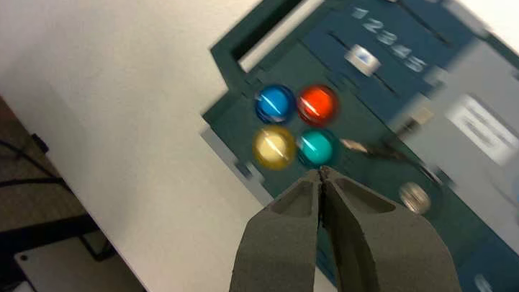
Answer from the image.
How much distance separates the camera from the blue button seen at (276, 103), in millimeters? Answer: around 231 mm
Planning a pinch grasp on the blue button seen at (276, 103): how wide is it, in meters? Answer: around 0.030 m
